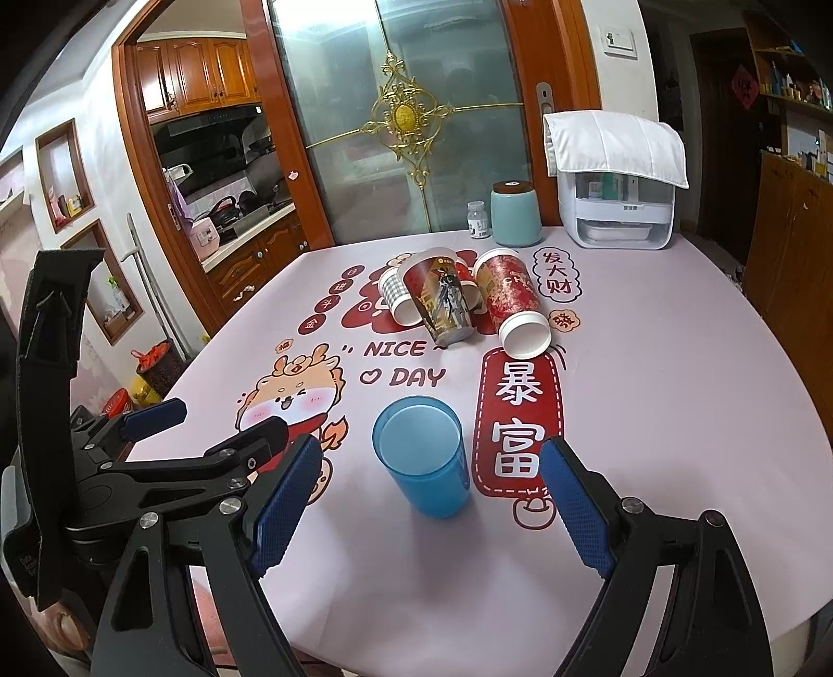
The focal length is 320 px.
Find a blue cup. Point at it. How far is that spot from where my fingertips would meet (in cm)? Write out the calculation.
Where the fingertips would meet: at (433, 445), depth ≈ 12.9 cm
Blue cup: at (417, 433), depth ≈ 23.4 cm
Forward = object depth - fingertip depth = 23.4 - 12.9 = 10.5 cm
Right of the fingertips ≈ -1.1 cm
Down from the fingertips ≈ 2.0 cm
Distance = √(forward² + right² + down²) = √(10.5² + (-1.1)² + 2.0²) = 10.7 cm
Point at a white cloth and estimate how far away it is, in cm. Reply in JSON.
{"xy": [579, 139], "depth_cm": 44.7}
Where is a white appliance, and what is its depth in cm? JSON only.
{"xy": [631, 158], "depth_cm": 42.7}
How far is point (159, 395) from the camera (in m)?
1.116
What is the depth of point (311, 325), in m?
0.570
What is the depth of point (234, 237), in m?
1.496
